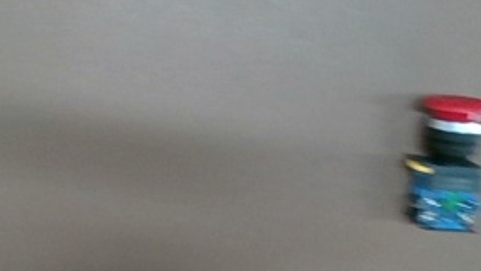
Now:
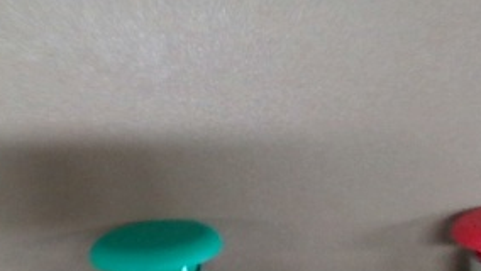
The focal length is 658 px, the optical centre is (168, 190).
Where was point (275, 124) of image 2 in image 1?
[339, 23]
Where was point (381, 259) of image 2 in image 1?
[381, 110]
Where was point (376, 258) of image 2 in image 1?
[379, 108]
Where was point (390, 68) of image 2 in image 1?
[408, 4]
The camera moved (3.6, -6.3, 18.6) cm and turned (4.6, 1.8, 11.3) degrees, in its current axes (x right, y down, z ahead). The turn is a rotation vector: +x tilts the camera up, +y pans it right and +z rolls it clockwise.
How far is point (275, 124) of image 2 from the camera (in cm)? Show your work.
In image 1: (339, 23)
Lens distortion: small
Corrected for the turn = (339, 23) rotated by (-4.6, -1.8, -11.3) degrees = (284, 52)
Shift in y = 52 − 124 = -72 px
Pixels from centre = 52 − 190 = -138 px
Depth = (focal length × move down − pixels from centre × move ahead) ÷ shift = (658 × (-6.3) − (-138) × 18.6) ÷ (-72) = (-4145.4 − (-2566.8)) ÷ (-72) = -1578.6 ÷ (-72) = 21.9 cm
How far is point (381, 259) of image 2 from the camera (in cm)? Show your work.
In image 1: (381, 110)
Lens distortion: small
Corrected for the turn = (381, 110) rotated by (-4.6, -1.8, -11.3) degrees = (343, 126)
Shift in y = 126 − 259 = -133 px
Pixels from centre = 126 − 190 = -64 px
Depth = (focal length × move down − pixels from centre × move ahead) ÷ shift = (658 × (-6.3) − (-64) × 18.6) ÷ (-133) = (-4145.4 − (-1190.4)) ÷ (-133) = -2955 ÷ (-133) = 22.2 cm
